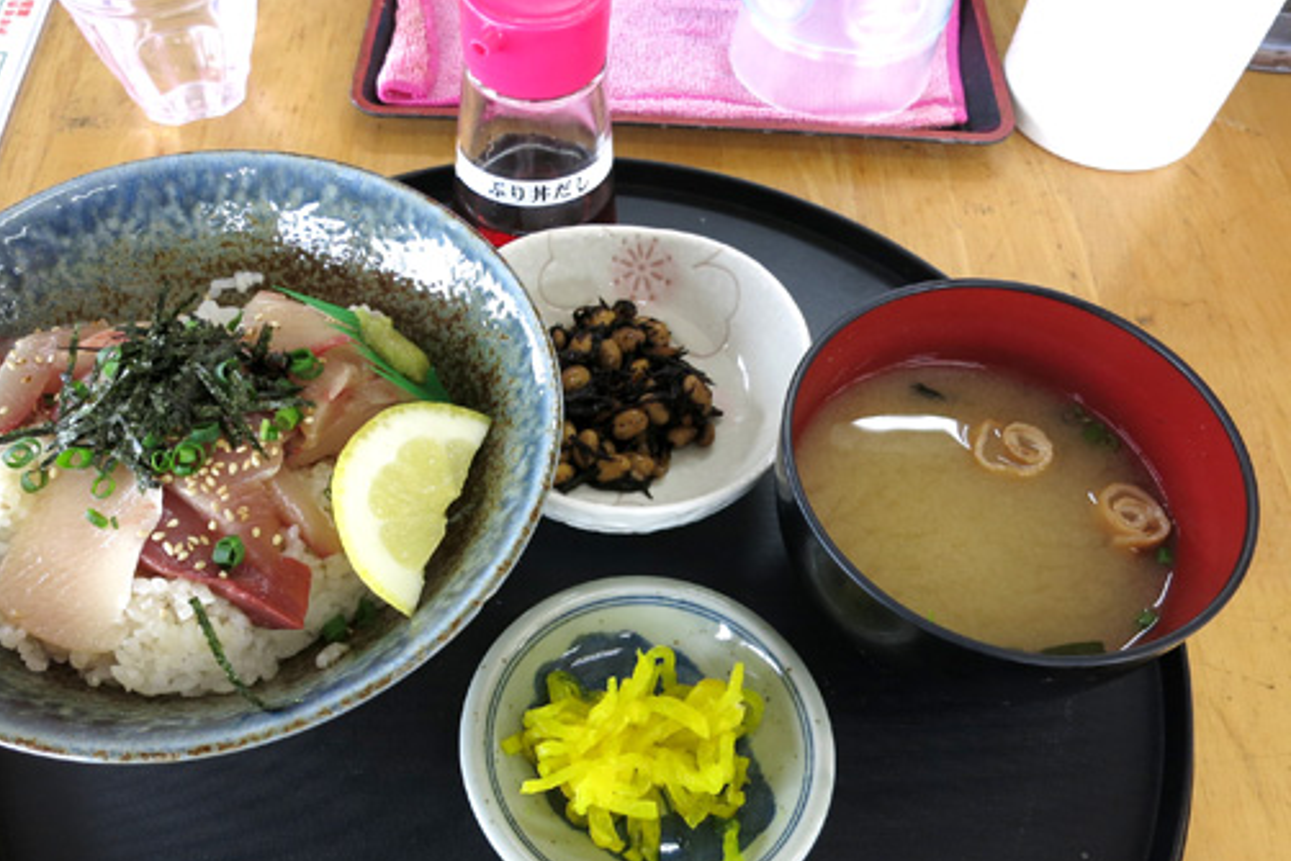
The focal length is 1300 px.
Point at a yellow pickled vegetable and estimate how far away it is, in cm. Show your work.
Position in the image: (644, 754)
Opposite edges: (505, 741), (747, 764)
Size in the image = √((747 - 505)² + (764 - 741)²) = 243 px
Real size ≈ 6.1 cm
Depth = focal length · real size / size in the image = 1300 · 6.1 / 243 = 32.6 cm
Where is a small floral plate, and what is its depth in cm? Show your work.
Position in the image: (711, 337)
Opposite edges: (631, 227), (729, 505)
Size in the image = √((729 - 631)² + (505 - 227)²) = 295 px
Real size ≈ 9.3 cm
Depth = focal length · real size / size in the image = 1300 · 9.3 / 295 = 41.0 cm
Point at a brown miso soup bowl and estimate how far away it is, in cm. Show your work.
Position in the image: (1065, 368)
Opposite edges: (783, 415), (1256, 487)
Size in the image = √((1256 - 783)² + (487 - 415)²) = 478 px
Real size ≈ 12.7 cm
Depth = focal length · real size / size in the image = 1300 · 12.7 / 478 = 34.5 cm
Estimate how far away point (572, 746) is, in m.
0.32
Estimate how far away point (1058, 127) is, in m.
0.49
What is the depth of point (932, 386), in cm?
37.2
